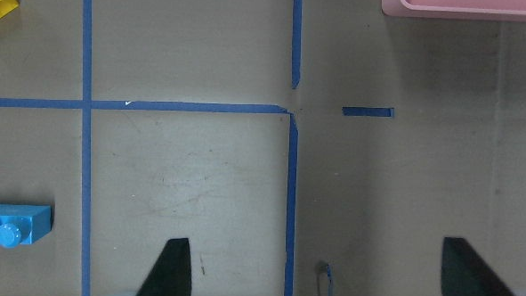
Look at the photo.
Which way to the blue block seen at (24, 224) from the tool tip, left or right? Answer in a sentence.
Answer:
The blue block seen at (24, 224) lies to the gripper's left.
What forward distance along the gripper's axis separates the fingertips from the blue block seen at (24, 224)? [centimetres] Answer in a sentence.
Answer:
The along-axis distance from the fingertips to the blue block seen at (24, 224) works out to 27.2 centimetres.
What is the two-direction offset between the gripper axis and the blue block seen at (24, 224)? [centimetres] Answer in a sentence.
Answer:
To center the blue block seen at (24, 224) on the tool axis, the gripper moves 29.6 centimetres left and 11.0 centimetres down.
